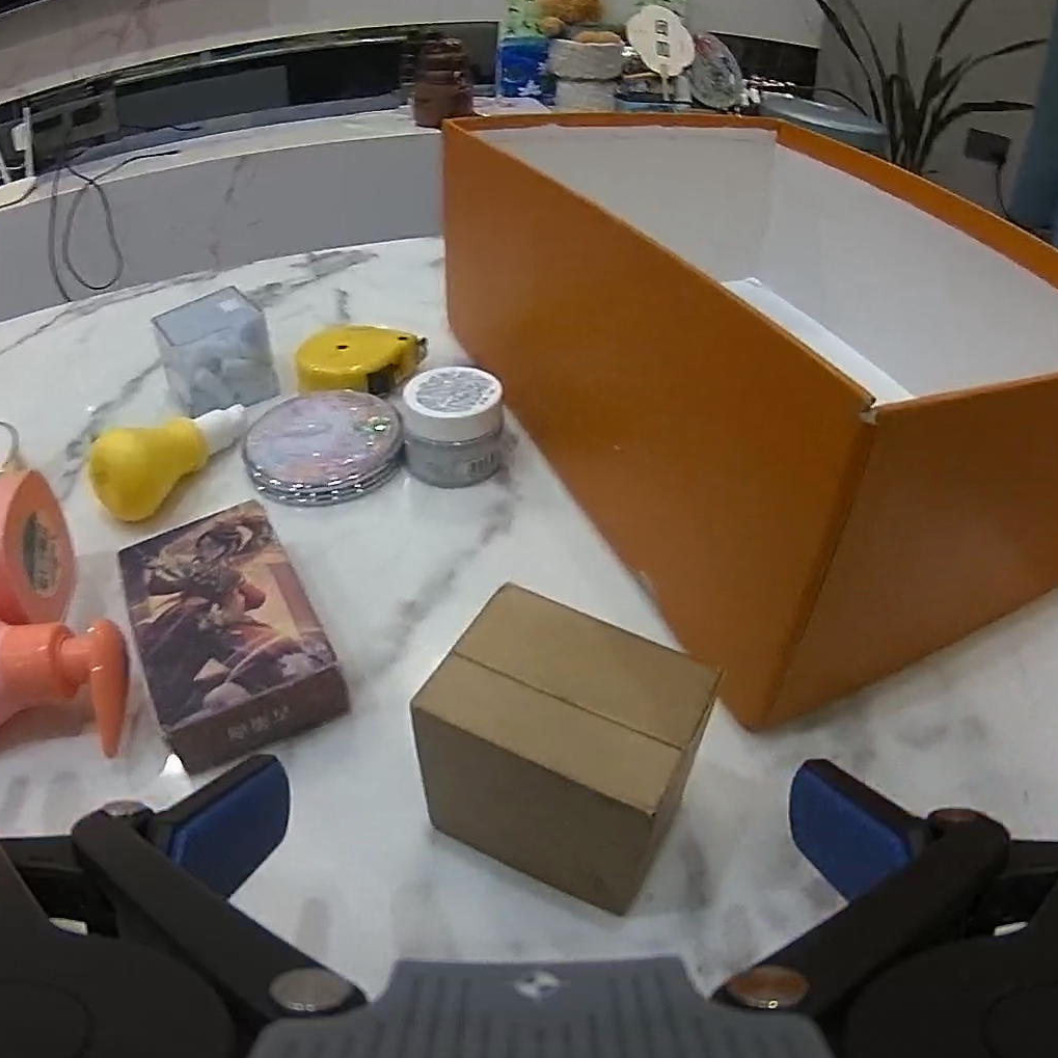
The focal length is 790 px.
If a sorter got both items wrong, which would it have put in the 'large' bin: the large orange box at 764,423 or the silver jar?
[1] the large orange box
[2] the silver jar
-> [2] the silver jar
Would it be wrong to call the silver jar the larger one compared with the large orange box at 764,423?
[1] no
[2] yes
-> [2] yes
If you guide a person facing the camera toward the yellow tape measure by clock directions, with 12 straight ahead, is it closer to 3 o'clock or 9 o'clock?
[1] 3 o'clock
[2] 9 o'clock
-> [1] 3 o'clock
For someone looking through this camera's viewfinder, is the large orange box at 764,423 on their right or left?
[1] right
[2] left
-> [1] right
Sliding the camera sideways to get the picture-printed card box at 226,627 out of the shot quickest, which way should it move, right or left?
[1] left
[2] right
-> [2] right
